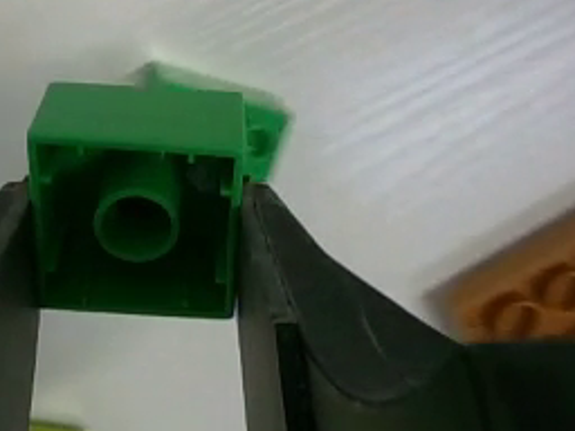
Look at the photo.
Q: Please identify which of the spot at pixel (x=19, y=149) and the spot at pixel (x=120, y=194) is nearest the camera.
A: the spot at pixel (x=120, y=194)
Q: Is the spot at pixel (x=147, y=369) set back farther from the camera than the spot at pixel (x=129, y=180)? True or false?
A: true
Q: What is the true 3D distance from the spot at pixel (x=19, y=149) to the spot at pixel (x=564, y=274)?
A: around 148 millimetres
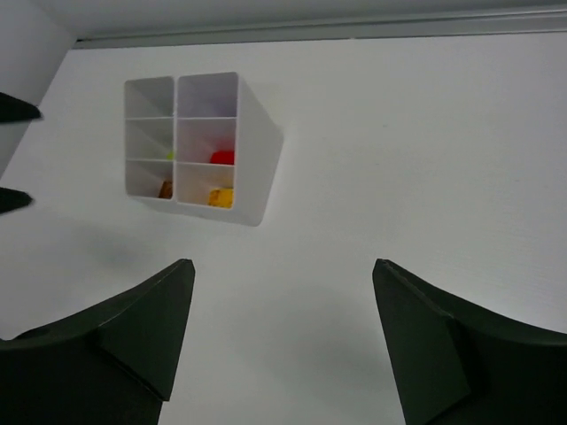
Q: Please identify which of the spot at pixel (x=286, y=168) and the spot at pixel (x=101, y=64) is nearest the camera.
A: the spot at pixel (x=286, y=168)
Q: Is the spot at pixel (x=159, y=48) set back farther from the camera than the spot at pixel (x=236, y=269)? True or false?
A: true
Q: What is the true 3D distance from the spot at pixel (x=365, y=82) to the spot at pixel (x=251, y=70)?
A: around 202 millimetres
